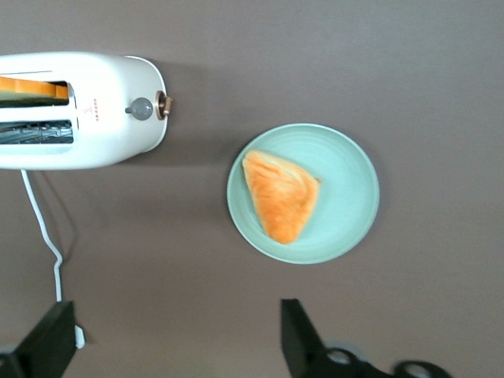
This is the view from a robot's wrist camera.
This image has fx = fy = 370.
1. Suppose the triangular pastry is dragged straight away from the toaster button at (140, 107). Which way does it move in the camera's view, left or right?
right
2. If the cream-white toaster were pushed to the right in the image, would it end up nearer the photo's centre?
yes
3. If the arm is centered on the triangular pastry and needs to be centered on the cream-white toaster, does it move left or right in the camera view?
left
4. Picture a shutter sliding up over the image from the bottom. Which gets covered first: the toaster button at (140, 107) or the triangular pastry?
the triangular pastry
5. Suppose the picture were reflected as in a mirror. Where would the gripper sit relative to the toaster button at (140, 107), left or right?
left
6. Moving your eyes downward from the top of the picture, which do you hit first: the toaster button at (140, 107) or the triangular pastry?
the toaster button
